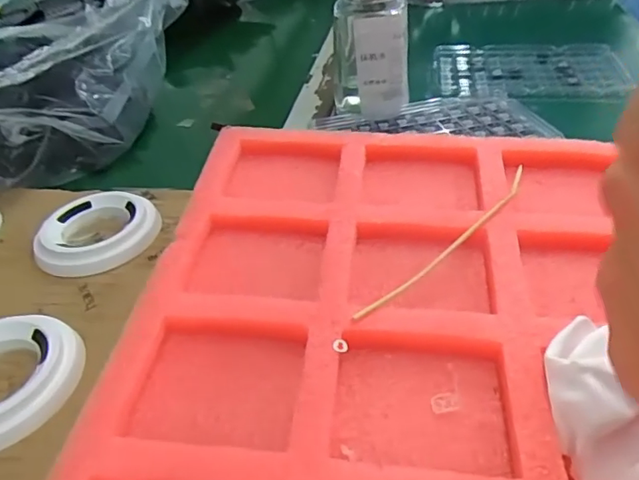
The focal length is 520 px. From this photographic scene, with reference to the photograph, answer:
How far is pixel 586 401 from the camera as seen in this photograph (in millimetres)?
177

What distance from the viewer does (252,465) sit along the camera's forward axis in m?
0.174

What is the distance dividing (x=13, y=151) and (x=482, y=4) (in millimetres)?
586

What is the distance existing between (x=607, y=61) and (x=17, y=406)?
0.539 m

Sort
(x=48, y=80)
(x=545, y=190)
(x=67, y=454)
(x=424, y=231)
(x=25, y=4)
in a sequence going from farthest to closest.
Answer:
1. (x=25, y=4)
2. (x=48, y=80)
3. (x=545, y=190)
4. (x=424, y=231)
5. (x=67, y=454)

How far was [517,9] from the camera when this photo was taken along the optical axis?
67.6 cm

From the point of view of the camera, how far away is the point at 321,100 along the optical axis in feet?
1.525

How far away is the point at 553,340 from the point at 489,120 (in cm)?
23.9

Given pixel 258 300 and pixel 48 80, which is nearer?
pixel 258 300

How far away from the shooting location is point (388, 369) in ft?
0.703

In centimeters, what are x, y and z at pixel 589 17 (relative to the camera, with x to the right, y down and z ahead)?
(35.2, -29.0, 67.4)

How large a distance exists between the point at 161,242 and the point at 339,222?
112mm

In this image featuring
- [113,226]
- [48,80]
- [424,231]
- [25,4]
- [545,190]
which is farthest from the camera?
[25,4]

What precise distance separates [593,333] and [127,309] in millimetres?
216

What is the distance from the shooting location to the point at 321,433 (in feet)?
0.601

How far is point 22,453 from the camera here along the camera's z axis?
206 mm

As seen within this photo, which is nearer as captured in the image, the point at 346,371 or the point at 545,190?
the point at 346,371

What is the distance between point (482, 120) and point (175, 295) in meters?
0.280

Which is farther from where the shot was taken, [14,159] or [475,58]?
[475,58]

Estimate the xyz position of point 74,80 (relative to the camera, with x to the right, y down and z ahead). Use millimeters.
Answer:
(-175, -114, 370)

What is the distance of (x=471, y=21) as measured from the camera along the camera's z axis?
68.7 cm

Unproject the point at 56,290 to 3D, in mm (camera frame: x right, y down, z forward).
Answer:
(-143, 27, 281)

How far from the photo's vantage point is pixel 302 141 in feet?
1.061
